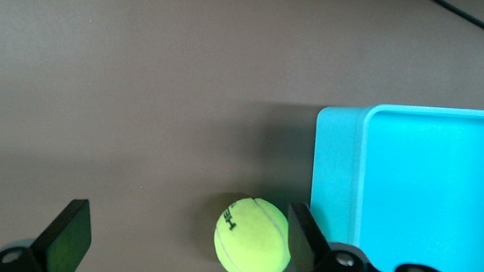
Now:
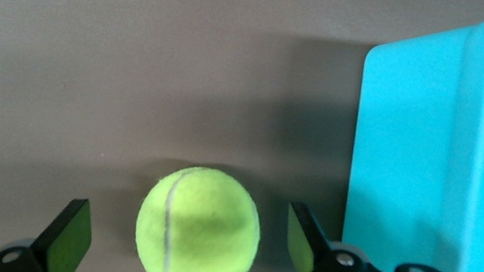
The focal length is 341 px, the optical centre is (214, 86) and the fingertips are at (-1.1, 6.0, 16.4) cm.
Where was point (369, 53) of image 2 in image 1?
[319, 114]
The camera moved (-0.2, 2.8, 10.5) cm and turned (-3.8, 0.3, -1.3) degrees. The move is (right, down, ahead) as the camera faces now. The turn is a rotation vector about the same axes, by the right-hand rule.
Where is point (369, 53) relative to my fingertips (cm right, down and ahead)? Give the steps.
In image 1: (319, 114)
Lens distortion: small
Corrected for the turn = (319, 114) rotated by (3.8, -0.3, 1.3) degrees = (316, 94)
Disparity in x = 316 - 369 = -53 px
Pixels from centre = 316 - 214 = 102 px
Depth = (focal length * move right - pixels from centre * move ahead) / disparity = (341 * (-0.2) - 102 * 10.5) / (-53) = (-68.2 - 1071) / (-53) = -1139.2 / (-53) = 21.5 cm
Right of the camera = (x - centre x) * depth / focal length = (369 - 214) * 21.5 / 341 = 9.8 cm
Down from the camera = (y - centre y) * depth / focal length = (53 - 86) * 21.5 / 341 = -2.1 cm
Offset = (right, down, depth) - fingertips = (9.8, -2.1, 21.5) - (-1.1, 6.0, 16.4) = (10.9, -8.1, 5.1) cm
Between the fingers? no
